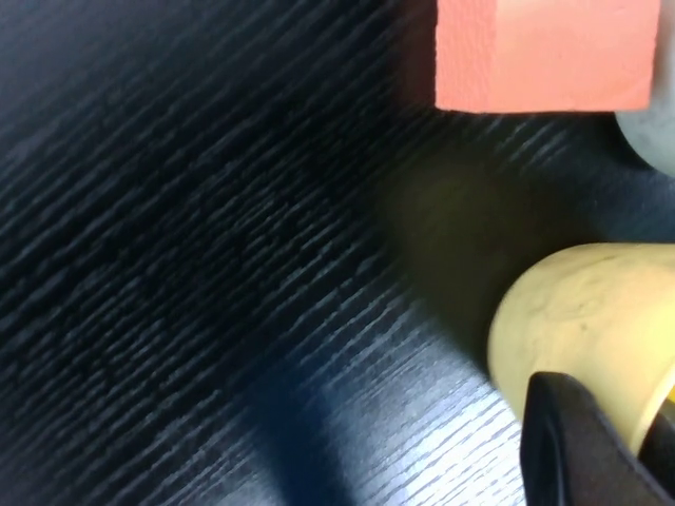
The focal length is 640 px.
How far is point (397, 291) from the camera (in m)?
0.18
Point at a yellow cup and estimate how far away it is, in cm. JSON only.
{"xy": [575, 316], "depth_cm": 13.0}
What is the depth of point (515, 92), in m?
0.13
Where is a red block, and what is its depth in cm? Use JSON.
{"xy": [543, 52], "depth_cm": 12.9}
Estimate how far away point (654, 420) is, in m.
0.10
